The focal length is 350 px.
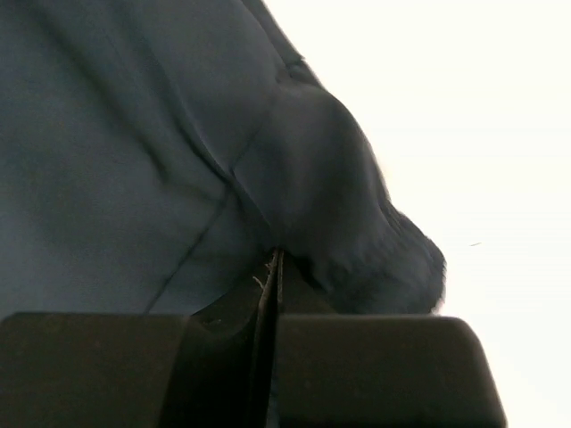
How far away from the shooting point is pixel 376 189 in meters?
0.141

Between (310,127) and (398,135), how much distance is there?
5.6 cm

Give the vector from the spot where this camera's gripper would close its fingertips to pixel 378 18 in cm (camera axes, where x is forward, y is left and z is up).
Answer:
(0.0, -4.3, 10.2)

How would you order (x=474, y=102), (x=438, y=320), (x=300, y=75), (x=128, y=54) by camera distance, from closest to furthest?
(x=438, y=320)
(x=128, y=54)
(x=300, y=75)
(x=474, y=102)

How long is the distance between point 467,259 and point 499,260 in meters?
0.024

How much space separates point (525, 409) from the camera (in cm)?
26.7

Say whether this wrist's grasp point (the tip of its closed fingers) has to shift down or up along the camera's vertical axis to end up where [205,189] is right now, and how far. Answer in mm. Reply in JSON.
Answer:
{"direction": "up", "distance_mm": 28}

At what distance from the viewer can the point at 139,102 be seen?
0.421 ft

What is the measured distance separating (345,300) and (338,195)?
0.040 meters

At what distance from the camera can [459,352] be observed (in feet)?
0.104

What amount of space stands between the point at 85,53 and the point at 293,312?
0.376 feet

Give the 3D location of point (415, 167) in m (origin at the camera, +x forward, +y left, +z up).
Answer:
(0.177, -0.062, 0.022)

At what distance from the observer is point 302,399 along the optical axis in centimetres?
2.9

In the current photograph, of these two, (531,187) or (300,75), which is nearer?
(300,75)

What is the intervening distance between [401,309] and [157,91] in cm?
12.1

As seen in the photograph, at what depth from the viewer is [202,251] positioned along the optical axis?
0.146 m

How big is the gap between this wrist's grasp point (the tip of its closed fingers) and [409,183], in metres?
0.079

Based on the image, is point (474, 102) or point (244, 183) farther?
point (474, 102)

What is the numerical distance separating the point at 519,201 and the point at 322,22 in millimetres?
150

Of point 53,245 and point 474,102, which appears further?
point 474,102

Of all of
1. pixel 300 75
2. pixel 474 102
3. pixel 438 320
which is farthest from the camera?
pixel 474 102

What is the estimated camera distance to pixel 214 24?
0.125 meters

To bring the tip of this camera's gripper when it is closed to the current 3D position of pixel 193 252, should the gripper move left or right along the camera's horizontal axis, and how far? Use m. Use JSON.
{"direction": "left", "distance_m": 0.036}

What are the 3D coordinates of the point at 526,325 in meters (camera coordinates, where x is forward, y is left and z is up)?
(0.236, -0.159, -0.078)

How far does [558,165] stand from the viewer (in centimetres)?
19.9

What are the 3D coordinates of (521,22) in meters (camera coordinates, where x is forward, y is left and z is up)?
(0.166, -0.109, 0.091)

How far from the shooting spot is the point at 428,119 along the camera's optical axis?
170 millimetres
